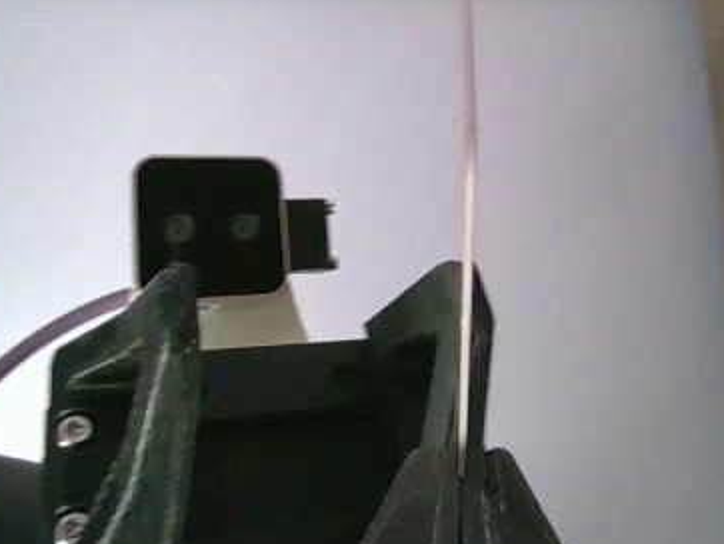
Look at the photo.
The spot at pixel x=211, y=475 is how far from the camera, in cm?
Its depth is about 18.8 centimetres.
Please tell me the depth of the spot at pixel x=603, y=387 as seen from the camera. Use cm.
Somewhere near 73.2 centimetres.
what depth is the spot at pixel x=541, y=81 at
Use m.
It's roughly 0.814 metres from the lens.
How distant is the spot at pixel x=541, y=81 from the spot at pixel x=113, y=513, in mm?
751 millimetres or so.
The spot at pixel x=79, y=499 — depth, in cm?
Close to 17.9 centimetres.
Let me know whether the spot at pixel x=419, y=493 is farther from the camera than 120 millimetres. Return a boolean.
false
